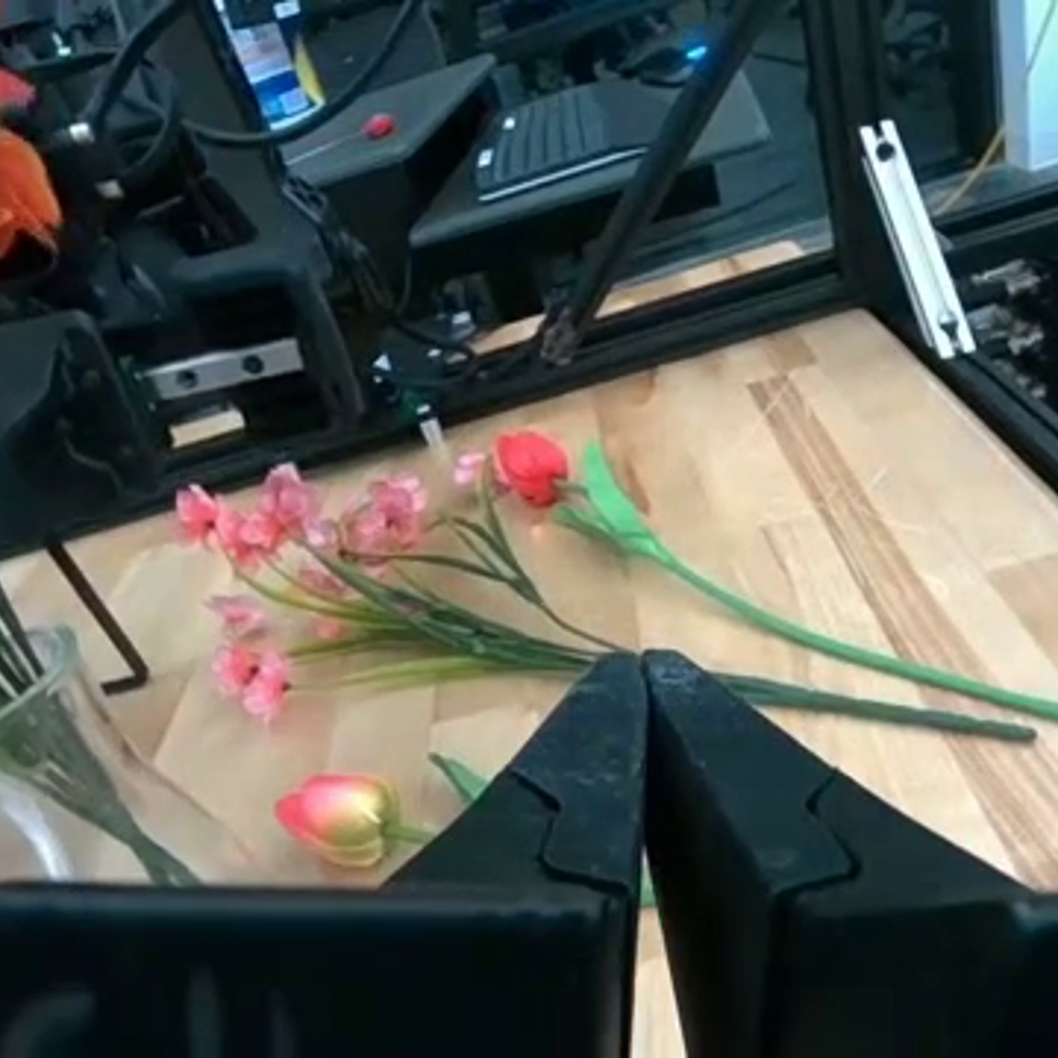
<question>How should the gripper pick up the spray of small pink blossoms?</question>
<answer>Grip it gently by its thick green stem, keeping clear of the blossoms.</answer>
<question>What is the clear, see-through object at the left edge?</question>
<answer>It is a clear vase or jar with green stems in it.</answer>
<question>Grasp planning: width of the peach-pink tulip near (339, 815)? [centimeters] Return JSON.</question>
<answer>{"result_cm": 3.0}</answer>
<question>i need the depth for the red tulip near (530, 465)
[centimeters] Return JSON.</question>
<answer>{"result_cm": 52.4}</answer>
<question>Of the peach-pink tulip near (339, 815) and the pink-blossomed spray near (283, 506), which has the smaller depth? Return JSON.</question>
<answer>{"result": "peach-pink tulip"}</answer>
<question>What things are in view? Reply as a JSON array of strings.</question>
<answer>["red tulip", "pink and yellow tulip", "spray of pink blossoms", "clear vase with stems", "wooden tabletop", "black gripper fingers", "keyboard", "black cables", "black metal frame"]</answer>
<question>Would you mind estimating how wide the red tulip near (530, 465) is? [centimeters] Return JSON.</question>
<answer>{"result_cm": 4.1}</answer>
